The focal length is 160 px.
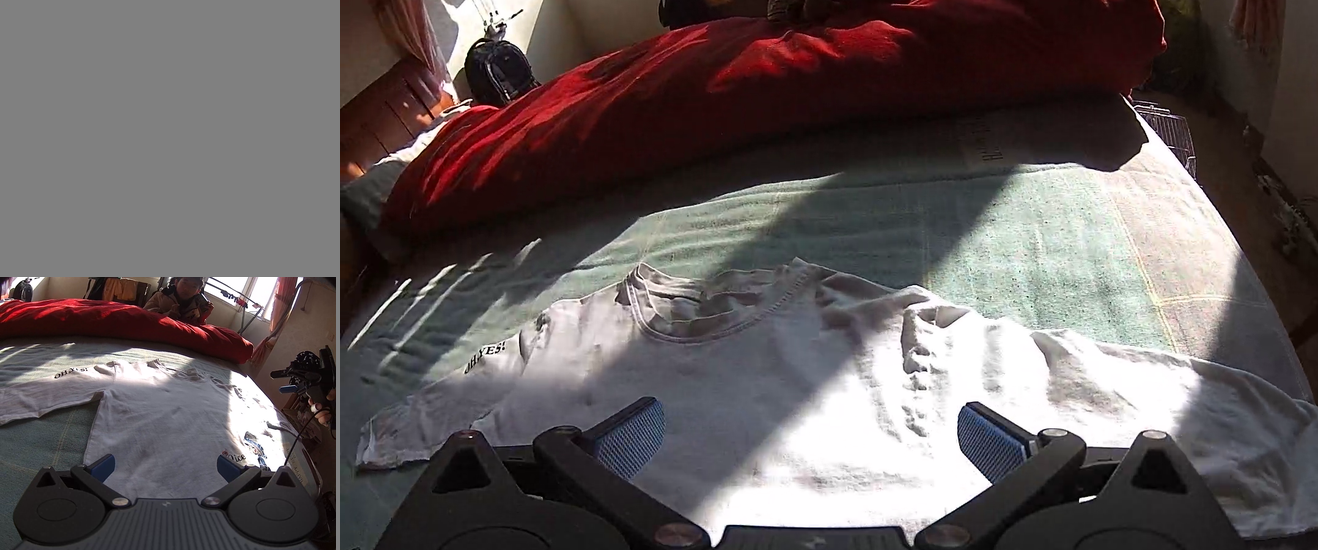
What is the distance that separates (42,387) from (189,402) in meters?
0.332

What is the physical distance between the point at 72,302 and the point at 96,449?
96.5 cm

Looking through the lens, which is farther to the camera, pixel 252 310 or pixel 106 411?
pixel 252 310

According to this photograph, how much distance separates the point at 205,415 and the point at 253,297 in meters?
2.766

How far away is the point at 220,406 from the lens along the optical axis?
15.17 inches

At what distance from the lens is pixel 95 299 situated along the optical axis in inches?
45.97

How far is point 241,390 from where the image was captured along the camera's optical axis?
51.2cm

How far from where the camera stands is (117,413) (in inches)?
10.34

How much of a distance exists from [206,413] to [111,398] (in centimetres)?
20.2

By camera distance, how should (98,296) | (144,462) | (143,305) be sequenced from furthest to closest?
(143,305), (98,296), (144,462)

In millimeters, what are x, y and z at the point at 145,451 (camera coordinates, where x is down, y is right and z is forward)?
(48, -31, 228)

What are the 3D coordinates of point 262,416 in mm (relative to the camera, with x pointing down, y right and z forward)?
(-8, 311, 440)

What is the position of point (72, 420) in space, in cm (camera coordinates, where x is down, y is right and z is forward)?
(0.4, -15.3, 22.4)

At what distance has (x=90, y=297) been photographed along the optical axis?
113.6cm

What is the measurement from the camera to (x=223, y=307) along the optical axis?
6.454 feet

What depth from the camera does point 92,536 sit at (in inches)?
1.48

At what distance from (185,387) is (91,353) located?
314mm

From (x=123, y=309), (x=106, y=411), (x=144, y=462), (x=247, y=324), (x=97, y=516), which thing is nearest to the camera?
(x=97, y=516)

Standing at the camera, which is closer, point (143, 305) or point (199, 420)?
point (199, 420)

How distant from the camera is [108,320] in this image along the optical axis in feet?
1.703

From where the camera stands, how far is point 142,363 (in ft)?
1.421

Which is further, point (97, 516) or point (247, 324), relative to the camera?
point (247, 324)

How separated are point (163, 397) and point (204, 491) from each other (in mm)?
210
